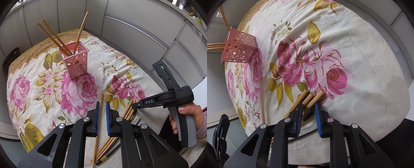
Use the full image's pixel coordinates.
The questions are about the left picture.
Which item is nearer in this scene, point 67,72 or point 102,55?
point 67,72

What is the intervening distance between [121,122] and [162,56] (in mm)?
709

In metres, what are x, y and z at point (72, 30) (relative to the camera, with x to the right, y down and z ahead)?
(-0.228, -0.389, 0.453)

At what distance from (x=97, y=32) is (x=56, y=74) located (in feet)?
2.994

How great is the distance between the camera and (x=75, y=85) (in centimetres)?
25.7

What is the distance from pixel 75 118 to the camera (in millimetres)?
202

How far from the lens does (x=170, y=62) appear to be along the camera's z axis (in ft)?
1.560

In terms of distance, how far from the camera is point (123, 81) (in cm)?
29.4

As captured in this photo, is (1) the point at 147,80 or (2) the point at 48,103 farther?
(1) the point at 147,80

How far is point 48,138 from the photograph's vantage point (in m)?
0.043

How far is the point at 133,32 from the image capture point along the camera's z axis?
1.902ft

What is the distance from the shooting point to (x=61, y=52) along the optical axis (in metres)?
0.189

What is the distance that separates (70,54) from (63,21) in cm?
92.7

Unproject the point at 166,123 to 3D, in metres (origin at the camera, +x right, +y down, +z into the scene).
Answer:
(0.262, 0.164, 0.225)

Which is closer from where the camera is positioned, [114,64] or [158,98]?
[158,98]

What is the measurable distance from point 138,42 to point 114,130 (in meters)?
0.767

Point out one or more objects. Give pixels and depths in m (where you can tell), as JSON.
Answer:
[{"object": "held chopstick", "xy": [99, 116]}, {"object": "cream cloth", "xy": [105, 77], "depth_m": 0.291}, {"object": "pink perforated basket", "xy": [75, 62], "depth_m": 0.215}]

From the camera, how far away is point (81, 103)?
9.00 inches
